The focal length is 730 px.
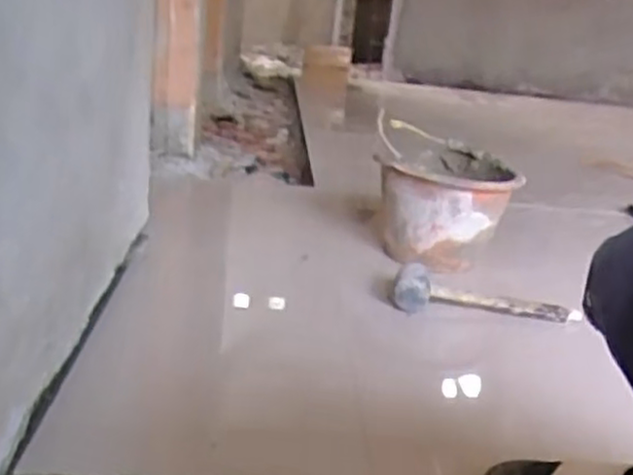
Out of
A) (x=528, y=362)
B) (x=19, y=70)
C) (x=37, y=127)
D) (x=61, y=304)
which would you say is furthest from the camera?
(x=528, y=362)

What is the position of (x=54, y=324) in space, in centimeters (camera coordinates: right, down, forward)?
(-26.9, 9.0, 76.0)

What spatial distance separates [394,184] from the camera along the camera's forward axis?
1354 mm

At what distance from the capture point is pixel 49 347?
746 millimetres

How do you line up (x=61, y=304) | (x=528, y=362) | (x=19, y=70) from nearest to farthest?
(x=19, y=70), (x=61, y=304), (x=528, y=362)

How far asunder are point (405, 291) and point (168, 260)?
1.535 feet

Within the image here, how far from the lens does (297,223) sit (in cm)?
158.8

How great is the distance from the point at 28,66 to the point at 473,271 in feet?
3.040

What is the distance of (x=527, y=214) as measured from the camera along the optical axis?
5.824ft

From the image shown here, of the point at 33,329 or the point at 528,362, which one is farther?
the point at 528,362

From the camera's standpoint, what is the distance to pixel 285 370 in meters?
1.336

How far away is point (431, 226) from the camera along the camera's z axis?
130.6 centimetres

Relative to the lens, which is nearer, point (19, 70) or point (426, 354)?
point (19, 70)

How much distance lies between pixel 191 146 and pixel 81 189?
132.4 cm

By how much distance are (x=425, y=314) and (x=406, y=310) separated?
0.036m

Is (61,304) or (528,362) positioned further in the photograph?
(528,362)

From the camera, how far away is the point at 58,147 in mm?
770

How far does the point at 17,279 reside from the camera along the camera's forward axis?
2.103 feet

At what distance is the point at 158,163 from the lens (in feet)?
6.931

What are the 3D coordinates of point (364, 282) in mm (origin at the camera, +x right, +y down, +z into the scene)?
(84, 80, 1276)

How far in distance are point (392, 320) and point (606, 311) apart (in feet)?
2.781

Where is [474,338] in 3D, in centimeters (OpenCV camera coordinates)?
(26.5, 16.9, 121.2)

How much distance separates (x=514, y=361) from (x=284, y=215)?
2.098 feet
